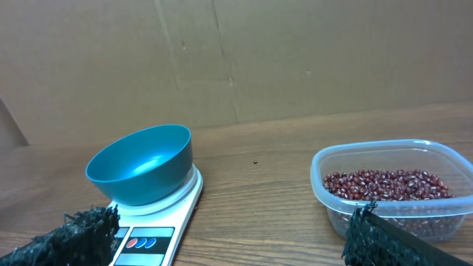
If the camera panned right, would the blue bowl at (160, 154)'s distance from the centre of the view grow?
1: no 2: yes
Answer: 2
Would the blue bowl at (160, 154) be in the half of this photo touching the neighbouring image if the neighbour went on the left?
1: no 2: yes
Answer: 2
